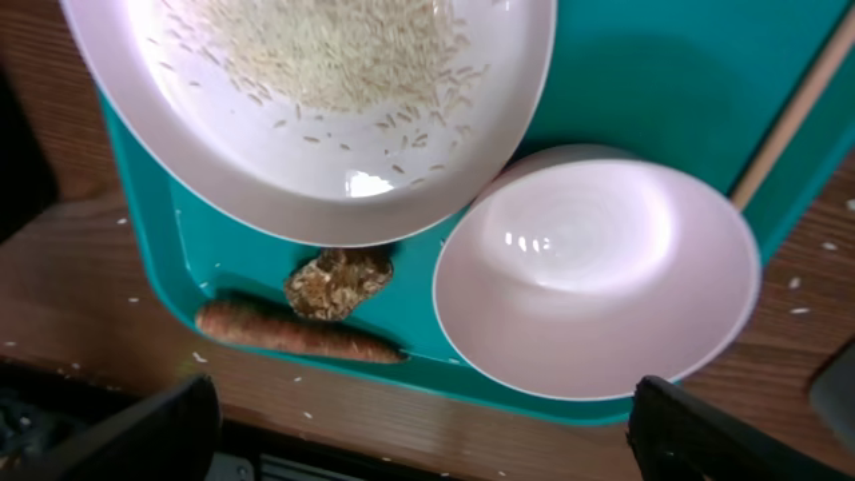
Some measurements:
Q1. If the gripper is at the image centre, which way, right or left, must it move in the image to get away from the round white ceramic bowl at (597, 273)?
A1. Left

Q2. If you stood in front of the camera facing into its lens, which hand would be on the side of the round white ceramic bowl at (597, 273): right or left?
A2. Left

